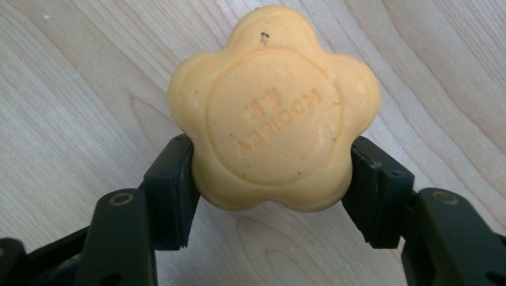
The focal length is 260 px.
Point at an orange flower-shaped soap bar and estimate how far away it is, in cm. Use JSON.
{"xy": [275, 99], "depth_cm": 6.8}
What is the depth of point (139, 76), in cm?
11.8
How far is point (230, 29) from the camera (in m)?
0.116
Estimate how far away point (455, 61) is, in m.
0.117
